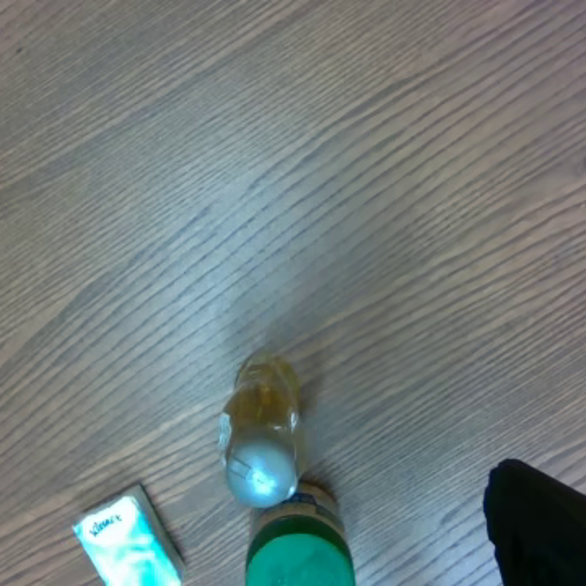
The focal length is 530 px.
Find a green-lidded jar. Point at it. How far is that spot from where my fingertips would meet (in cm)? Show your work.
Where the fingertips would meet: pixel (233, 484), depth ≈ 9.5 cm
Green-lidded jar: pixel (298, 555), depth ≈ 30.8 cm
Forward = object depth - fingertip depth = 30.8 - 9.5 = 21.3 cm
Right of the fingertips ≈ 3.8 cm
Down from the fingertips ≈ 12.1 cm
Straight-line distance = √(forward² + right² + down²) = √(21.3² + 3.8² + 12.1²) = 24.8 cm
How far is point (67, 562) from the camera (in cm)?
40.7
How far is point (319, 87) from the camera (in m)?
0.384
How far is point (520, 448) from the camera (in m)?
0.378
